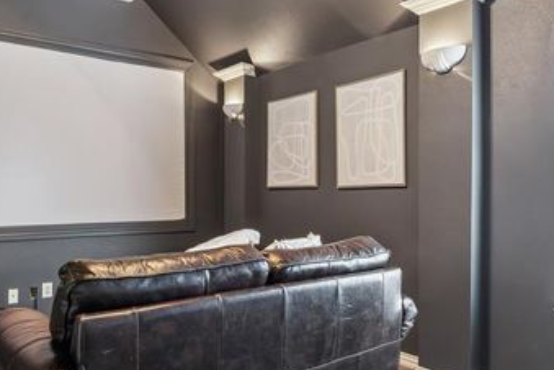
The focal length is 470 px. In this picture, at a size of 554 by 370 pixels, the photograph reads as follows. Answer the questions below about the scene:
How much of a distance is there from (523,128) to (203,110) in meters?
3.04

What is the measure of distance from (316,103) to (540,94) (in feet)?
5.69

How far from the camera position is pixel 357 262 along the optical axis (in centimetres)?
199

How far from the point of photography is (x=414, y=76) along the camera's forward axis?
322 centimetres

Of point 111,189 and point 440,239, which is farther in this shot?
point 111,189

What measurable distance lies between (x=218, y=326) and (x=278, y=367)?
319 millimetres

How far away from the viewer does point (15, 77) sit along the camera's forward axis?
3.64 metres

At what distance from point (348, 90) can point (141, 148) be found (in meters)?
2.00

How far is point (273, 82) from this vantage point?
4.38 m

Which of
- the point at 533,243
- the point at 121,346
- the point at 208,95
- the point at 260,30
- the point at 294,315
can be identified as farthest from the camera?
the point at 208,95

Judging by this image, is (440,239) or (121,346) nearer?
(121,346)

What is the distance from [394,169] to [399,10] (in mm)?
1075

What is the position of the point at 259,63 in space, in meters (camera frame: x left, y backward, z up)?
(0.18, -4.40, 1.15)

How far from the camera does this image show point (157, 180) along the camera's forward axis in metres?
4.46

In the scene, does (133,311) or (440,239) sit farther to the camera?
(440,239)

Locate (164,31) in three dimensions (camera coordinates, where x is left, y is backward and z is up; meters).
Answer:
(1.10, -4.50, 1.48)

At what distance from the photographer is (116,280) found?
1.37 metres

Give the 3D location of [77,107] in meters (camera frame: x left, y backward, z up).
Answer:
(1.72, -3.95, 0.67)

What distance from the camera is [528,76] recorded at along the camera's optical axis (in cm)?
268

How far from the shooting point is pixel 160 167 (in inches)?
177

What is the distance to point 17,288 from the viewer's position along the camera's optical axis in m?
3.66

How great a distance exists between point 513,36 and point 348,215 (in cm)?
164

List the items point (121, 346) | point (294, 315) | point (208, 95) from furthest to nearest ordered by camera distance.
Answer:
point (208, 95) > point (294, 315) > point (121, 346)
